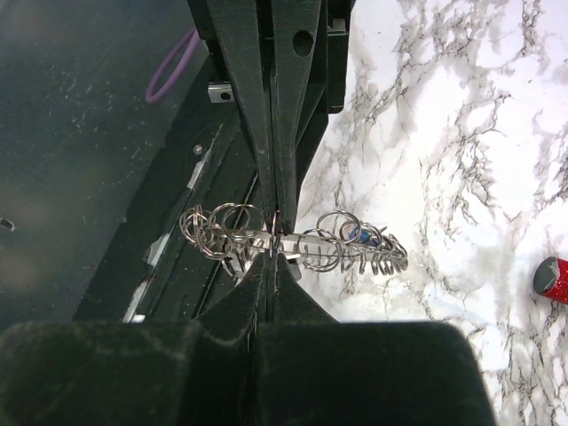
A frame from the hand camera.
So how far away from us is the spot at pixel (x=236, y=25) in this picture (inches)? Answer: about 5.4 inches
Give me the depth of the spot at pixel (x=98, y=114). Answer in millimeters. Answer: about 450 millimeters
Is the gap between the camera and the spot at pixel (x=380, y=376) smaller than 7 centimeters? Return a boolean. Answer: true
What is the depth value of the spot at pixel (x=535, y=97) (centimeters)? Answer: about 40.9 centimeters
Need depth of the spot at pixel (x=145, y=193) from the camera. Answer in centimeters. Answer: about 40.9 centimeters
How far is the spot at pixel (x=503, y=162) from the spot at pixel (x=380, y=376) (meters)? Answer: about 0.433 meters
